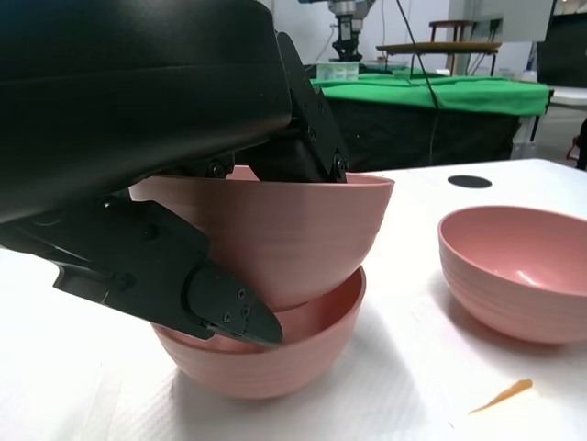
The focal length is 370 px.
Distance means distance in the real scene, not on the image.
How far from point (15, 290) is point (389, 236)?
1.122 feet

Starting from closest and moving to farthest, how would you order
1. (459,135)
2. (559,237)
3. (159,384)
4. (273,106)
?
(273,106) → (159,384) → (559,237) → (459,135)

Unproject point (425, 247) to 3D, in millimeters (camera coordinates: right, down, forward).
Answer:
(123, 26, 352)

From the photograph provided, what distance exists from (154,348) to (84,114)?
214 mm

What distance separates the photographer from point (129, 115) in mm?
60

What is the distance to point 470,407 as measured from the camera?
0.189 metres

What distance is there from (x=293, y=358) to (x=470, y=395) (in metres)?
0.111

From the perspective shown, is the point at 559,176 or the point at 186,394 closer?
the point at 186,394

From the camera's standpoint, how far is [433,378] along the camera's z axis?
20.8 cm

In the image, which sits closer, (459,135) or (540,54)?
(459,135)

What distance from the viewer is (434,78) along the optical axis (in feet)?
3.313

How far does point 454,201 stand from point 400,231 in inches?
4.84

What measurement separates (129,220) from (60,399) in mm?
179

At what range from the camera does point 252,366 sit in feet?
0.486

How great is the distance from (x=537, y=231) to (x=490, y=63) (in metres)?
1.343

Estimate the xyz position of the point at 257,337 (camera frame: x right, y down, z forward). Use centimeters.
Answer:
(-1.4, 4.1, 12.7)

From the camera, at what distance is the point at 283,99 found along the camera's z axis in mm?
86

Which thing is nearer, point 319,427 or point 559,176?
point 319,427

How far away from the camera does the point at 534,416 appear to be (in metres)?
0.183

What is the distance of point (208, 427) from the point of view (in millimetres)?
182

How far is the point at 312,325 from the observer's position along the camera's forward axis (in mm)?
223

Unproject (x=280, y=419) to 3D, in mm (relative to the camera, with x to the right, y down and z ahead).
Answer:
(-9, 103, 186)

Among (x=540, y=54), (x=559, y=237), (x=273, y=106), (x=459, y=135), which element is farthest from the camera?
(x=540, y=54)
